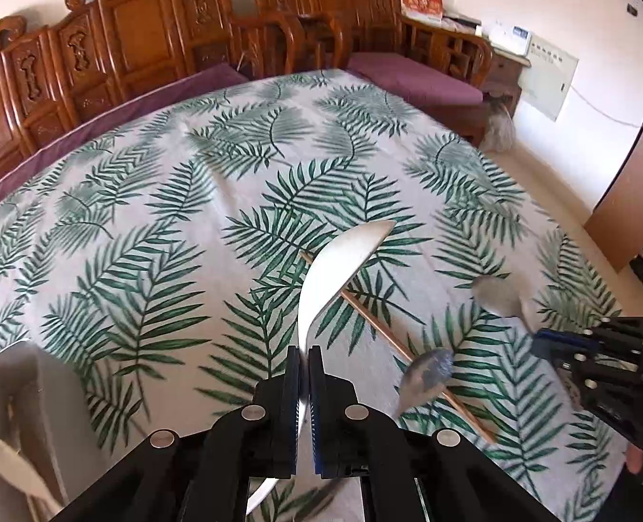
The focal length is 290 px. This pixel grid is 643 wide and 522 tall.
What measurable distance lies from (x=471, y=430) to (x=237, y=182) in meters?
0.30

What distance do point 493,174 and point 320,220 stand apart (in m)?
0.26

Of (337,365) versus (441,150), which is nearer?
(337,365)

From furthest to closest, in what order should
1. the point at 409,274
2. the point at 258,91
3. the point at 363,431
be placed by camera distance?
the point at 258,91
the point at 409,274
the point at 363,431

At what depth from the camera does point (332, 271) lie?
12.7 centimetres

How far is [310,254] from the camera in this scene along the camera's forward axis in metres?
0.23

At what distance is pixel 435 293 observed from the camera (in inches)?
8.60

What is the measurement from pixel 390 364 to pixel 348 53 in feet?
2.36

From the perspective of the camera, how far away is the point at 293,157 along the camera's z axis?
31.8 cm

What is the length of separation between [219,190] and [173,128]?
20.0 cm

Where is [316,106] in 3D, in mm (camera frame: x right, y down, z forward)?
(-5, -241, 412)

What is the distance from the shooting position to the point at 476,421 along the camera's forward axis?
0.16 metres

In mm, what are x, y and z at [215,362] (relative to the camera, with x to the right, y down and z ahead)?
(-70, 67, 178)

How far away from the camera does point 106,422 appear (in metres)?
0.14

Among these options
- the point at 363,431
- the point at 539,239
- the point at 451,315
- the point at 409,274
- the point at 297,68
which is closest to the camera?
the point at 363,431

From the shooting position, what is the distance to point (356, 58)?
92.6 cm

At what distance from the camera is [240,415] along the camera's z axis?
7.2 centimetres

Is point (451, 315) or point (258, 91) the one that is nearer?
point (451, 315)

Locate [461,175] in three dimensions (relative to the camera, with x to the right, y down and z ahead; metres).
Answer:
(0.173, -0.107, 0.322)

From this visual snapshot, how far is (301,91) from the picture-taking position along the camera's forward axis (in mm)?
454

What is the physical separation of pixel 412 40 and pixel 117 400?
5.119 ft

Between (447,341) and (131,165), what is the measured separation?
1.347ft

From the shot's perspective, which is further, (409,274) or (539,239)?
(539,239)
